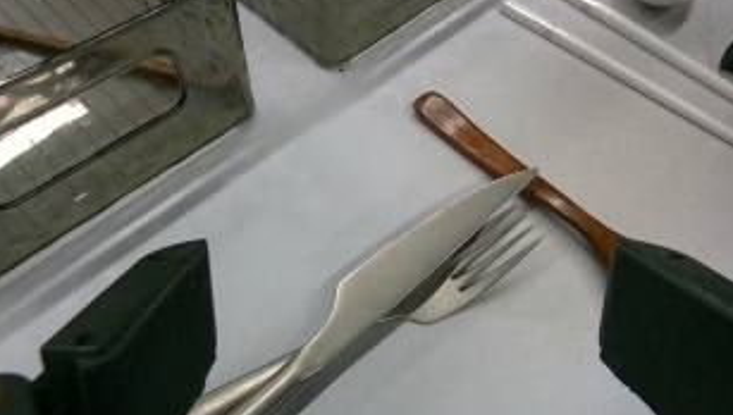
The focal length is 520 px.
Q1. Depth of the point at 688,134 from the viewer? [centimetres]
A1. 25.9

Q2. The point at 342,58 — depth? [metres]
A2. 0.271

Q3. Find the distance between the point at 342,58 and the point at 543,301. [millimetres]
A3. 155

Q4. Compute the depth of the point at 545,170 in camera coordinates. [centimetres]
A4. 24.4

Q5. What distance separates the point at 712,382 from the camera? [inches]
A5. 2.8

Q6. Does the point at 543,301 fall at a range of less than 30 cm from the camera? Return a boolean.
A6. True

